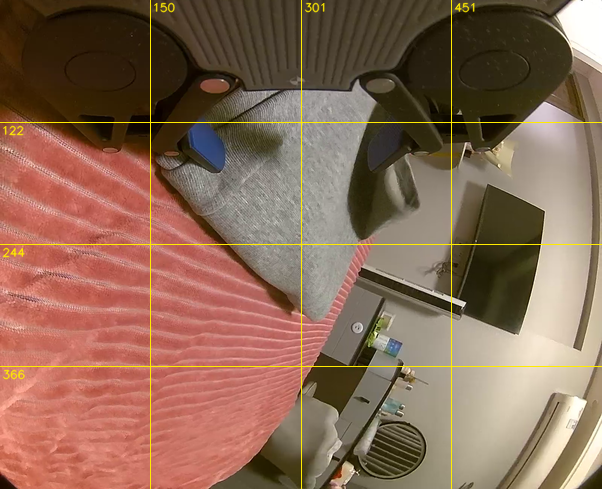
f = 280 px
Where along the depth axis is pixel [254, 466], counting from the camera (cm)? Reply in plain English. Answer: 117cm or so.
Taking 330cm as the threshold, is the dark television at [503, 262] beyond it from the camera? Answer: no
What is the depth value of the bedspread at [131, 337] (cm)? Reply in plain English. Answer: 15cm, roughly.
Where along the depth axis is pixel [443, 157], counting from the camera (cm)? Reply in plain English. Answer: 214cm or so.
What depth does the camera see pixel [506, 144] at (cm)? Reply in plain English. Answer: Estimated at 177cm.
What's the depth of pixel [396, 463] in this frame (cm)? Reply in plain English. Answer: It's roughly 138cm from the lens.
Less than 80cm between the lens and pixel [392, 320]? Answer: no
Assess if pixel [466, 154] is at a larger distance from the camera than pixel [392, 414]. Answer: yes
